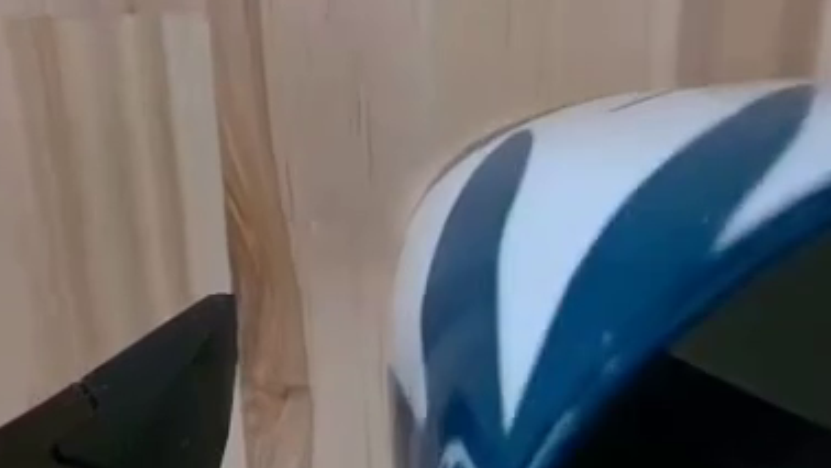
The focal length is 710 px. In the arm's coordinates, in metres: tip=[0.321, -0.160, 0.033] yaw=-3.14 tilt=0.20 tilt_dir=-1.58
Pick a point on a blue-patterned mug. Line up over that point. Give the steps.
Blue-patterned mug: at (680, 288)
Going straight down, the gripper lands at: (392, 327)
Gap right in the image ≈ 0.012 m
Gap up in the image ≈ 0.023 m
Image right, in the arm's axes = (cos(yaw), sin(yaw)) = (cos(-3.14), sin(-3.14)) = (-1.000, -0.002)
Image up, in the arm's axes = (-sin(yaw), cos(yaw)) = (0.002, -1.000)
Move = gap right × image right + gap up × image up = 0.012 × (-1.000, -0.002) + 0.023 × (0.002, -1.000) = (-0.012, -0.023) m
Target = tip + move = (0.321, -0.160) + (-0.012, -0.023) = (0.309, -0.183) m
Distance to move = √((-0.012)² + (-0.023)²) = 0.026 m
Lined up before moving (within 0.02 m)? 0.026 ≥ 0.02, so no
